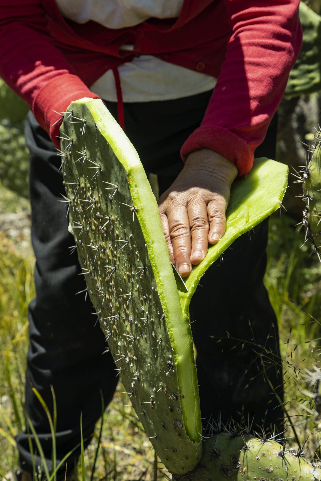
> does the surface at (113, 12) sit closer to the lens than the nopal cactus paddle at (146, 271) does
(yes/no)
no
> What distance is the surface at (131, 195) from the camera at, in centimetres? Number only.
78.5
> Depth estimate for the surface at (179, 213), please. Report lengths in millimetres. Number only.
877
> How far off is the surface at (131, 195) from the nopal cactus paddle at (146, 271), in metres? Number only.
0.088
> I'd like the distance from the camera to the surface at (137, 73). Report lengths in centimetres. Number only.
114.6
